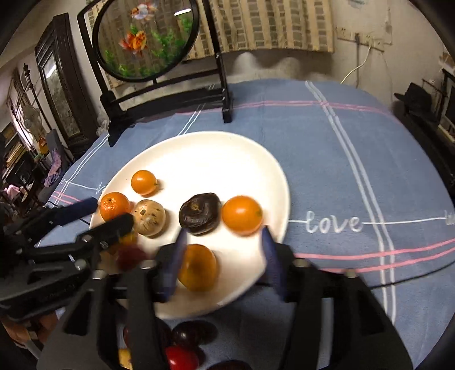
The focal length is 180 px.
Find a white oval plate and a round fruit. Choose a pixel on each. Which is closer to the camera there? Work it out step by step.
White oval plate: pixel (226, 165), depth ≈ 23.8 cm
Round fruit: pixel (241, 213), depth ≈ 15.1 cm
Comparison: 15.1 < 23.8
Answer: round fruit
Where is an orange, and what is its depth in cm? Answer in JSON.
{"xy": [198, 274], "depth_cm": 12.4}
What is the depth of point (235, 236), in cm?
17.2
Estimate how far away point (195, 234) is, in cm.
17.5
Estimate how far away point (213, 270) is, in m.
0.131
